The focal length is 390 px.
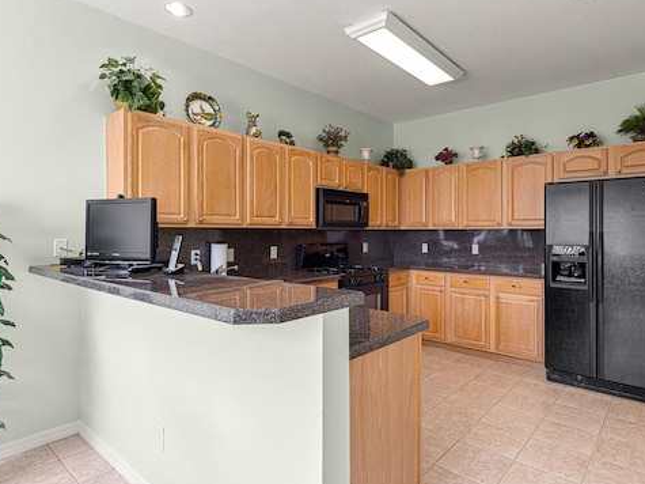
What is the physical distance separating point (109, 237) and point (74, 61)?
4.16 ft

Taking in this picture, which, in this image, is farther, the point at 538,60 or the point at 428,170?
the point at 428,170

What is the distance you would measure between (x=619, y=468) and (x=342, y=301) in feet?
7.05

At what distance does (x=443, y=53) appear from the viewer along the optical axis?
3.18m

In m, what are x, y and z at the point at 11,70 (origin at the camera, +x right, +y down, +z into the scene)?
(-1.85, -1.03, 2.43)

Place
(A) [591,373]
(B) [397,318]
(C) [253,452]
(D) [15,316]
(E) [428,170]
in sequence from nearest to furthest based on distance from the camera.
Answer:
(C) [253,452] < (B) [397,318] < (D) [15,316] < (A) [591,373] < (E) [428,170]

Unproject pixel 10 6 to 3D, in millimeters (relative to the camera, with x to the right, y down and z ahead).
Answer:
(-1857, -1411, 2423)

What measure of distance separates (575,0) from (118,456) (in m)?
3.93

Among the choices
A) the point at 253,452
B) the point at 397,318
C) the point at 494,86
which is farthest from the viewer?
the point at 494,86

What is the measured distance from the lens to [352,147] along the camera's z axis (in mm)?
4829

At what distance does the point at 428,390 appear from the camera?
331 cm

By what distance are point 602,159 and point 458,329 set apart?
7.31ft

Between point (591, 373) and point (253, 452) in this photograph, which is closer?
point (253, 452)

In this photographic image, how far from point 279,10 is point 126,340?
7.52 feet

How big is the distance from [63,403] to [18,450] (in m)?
0.31

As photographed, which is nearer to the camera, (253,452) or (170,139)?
(253,452)

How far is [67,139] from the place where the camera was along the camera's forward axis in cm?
264

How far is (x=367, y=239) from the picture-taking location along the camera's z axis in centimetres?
512

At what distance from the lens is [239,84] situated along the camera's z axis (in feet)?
11.7

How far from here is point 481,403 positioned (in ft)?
10.00

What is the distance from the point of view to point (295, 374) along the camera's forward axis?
1313 millimetres

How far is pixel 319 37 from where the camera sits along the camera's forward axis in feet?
9.84

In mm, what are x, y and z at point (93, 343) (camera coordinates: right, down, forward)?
(-1435, 634, 2593)
